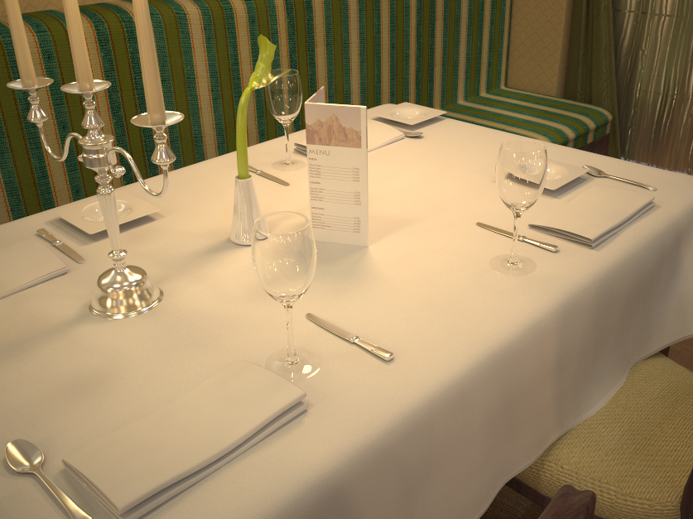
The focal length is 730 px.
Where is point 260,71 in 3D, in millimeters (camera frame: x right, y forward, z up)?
(-159, 1357, 347)

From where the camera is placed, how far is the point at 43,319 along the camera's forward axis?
121cm

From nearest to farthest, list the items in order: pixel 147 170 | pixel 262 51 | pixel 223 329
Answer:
pixel 223 329
pixel 262 51
pixel 147 170

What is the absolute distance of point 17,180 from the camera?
87.7 inches

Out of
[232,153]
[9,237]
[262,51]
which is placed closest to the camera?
[262,51]

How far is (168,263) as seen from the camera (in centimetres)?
136

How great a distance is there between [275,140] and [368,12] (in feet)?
4.34

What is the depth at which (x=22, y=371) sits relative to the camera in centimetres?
108

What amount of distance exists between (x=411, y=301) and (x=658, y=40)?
2.91 m

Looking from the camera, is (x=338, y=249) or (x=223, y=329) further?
(x=338, y=249)

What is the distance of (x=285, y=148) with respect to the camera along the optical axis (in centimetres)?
192

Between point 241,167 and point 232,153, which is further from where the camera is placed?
point 232,153

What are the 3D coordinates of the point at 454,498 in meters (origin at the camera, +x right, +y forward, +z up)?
(0.16, 1.09, -0.36)

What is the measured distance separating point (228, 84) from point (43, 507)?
6.67 feet

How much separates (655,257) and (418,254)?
0.48 m

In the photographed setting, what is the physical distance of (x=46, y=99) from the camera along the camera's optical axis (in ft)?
7.26

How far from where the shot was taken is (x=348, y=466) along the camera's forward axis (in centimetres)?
92

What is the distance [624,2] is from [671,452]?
114 inches

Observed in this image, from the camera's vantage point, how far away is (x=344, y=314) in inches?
46.9

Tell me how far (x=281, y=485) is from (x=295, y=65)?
2.23 m

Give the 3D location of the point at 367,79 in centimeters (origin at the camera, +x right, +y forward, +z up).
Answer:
(9, 317, 78)

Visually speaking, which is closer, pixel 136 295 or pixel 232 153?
pixel 136 295

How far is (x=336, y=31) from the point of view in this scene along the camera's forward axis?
9.68ft
